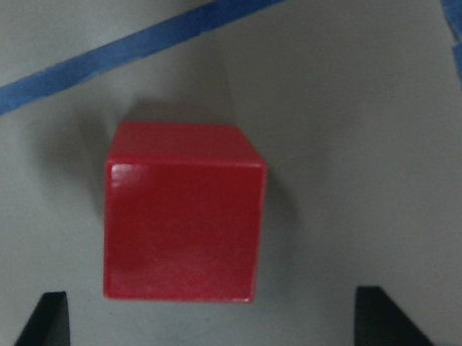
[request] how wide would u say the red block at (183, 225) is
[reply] Around 4.9 cm
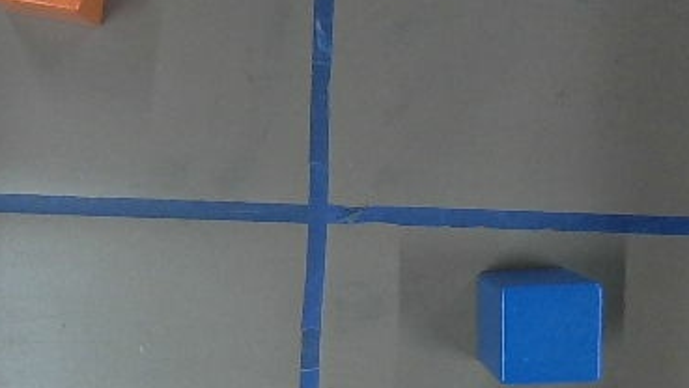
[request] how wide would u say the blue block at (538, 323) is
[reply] Around 6.6 cm
